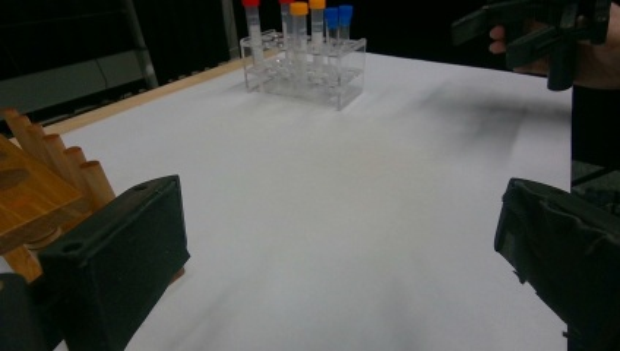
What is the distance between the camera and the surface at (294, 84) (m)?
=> About 0.441 m.
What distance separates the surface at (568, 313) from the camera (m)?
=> About 0.067 m.
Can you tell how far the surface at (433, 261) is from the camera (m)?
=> About 0.211 m.
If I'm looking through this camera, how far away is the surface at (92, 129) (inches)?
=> About 15.3 in.
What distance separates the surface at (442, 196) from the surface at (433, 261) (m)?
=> About 0.073 m.
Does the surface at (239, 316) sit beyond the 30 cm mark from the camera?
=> No.
